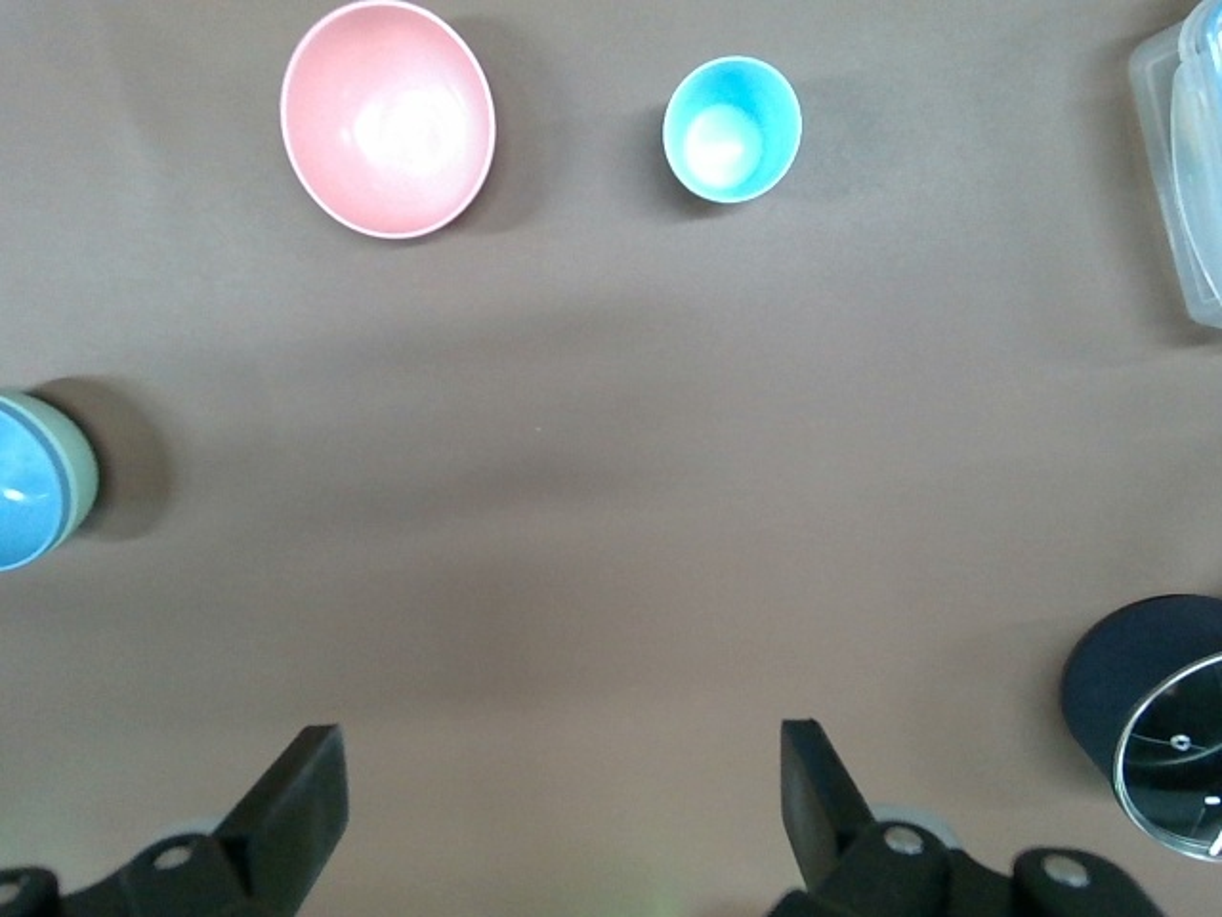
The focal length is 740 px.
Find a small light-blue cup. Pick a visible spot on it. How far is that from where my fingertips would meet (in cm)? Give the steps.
Where the fingertips would meet: at (567, 730), depth ≈ 16.4 cm
Small light-blue cup: at (732, 125), depth ≈ 48.6 cm
Ahead = object depth − fingertip depth = 48.6 − 16.4 = 32.2 cm
Right of the fingertips ≈ 8.8 cm
Down from the fingertips ≈ -28.2 cm
Straight-line distance = √(ahead² + right² + down²) = √(32.2² + 8.8² + (-28.2)²) = 43.7 cm
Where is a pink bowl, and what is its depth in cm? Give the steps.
Pixel: (388, 123)
Edges: (281, 119), (493, 119)
Apparent size = 493 − 281 = 212 px
Real size ≈ 13.4 cm
Depth = focal length × real size / apparent size = 740 × 13.4 / 212 = 46.8 cm
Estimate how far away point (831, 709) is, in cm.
61.1
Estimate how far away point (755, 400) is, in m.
0.54
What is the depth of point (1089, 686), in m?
0.55
